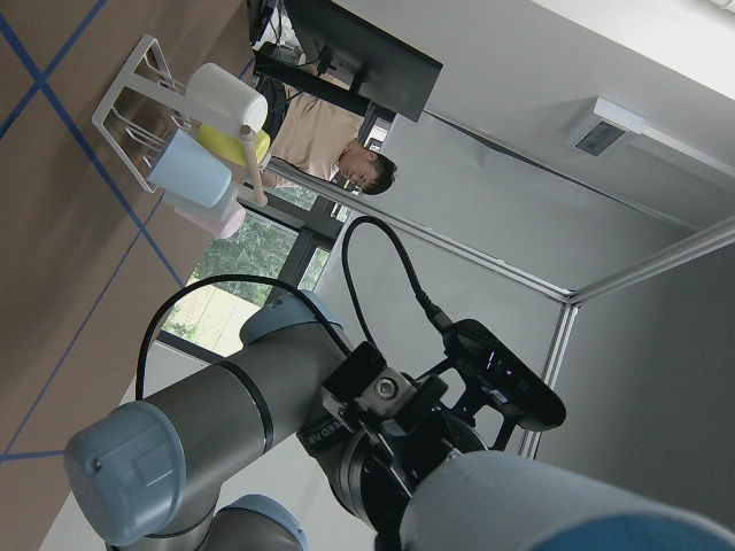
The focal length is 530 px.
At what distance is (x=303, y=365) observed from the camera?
0.434m

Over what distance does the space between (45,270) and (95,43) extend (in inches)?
11.17

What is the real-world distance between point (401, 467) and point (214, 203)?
46.6cm

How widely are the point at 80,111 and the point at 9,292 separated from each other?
224mm

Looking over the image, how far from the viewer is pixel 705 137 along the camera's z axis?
2.371 meters

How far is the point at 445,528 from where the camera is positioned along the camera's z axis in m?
0.131

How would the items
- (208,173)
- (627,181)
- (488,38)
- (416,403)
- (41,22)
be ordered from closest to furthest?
(416,403) → (41,22) → (208,173) → (488,38) → (627,181)

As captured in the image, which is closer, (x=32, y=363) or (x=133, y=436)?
(x=133, y=436)

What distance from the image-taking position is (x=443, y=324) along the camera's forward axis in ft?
1.223

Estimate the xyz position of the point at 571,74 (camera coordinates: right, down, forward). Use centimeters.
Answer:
(89.1, -89.8, 234.1)

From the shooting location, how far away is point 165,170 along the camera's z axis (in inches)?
24.87

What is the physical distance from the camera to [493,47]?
2.375 metres

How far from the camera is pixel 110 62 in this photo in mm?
611

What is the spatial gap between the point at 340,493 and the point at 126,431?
0.552 feet

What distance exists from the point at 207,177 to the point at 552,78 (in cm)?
217.2

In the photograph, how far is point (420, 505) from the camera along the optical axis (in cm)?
17.3

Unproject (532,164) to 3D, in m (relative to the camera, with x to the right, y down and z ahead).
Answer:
(0.919, -0.638, 2.993)

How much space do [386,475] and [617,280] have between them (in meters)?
1.017

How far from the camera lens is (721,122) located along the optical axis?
7.427ft

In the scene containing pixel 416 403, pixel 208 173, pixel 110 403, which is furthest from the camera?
pixel 110 403

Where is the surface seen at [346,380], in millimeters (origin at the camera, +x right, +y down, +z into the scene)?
(-13, 60, 316)

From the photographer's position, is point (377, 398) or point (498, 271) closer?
point (377, 398)
